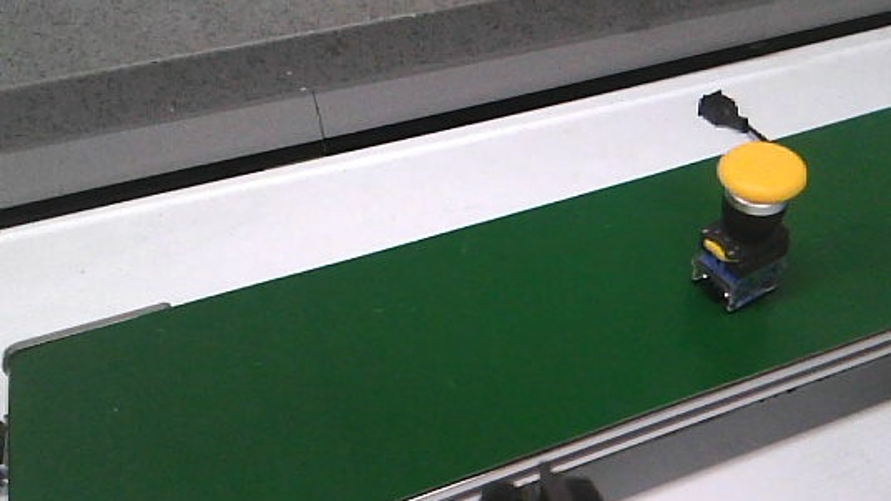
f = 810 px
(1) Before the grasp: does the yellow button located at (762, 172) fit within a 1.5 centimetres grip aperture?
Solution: No
